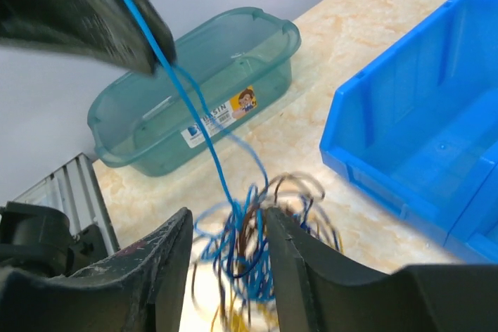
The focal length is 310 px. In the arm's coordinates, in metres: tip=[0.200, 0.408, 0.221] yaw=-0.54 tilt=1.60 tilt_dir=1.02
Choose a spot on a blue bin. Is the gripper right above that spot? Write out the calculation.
Blue bin: pixel (430, 136)
Going straight down, the gripper lands at: (305, 326)
Gap right in the picture ≈ 0.184 m
Gap up in the picture ≈ 0.191 m
Picture right, in the arm's axes = (cos(yaw), sin(yaw)) = (cos(-0.54), sin(-0.54)) = (0.858, -0.514)
Picture up, in the arm's axes = (-sin(yaw), cos(yaw)) = (0.514, 0.858)
Move = gap right * picture right + gap up * picture up = 0.184 * (0.858, -0.514) + 0.191 * (0.514, 0.858) = (0.256, 0.069) m
Target = tip + move = (0.200, 0.408) + (0.256, 0.069) = (0.456, 0.477) m
Distance to move = sqrt(0.256^2 + 0.069^2) = 0.265 m
Lined up (within 0.02 m)? 0.265 >= 0.02, so no
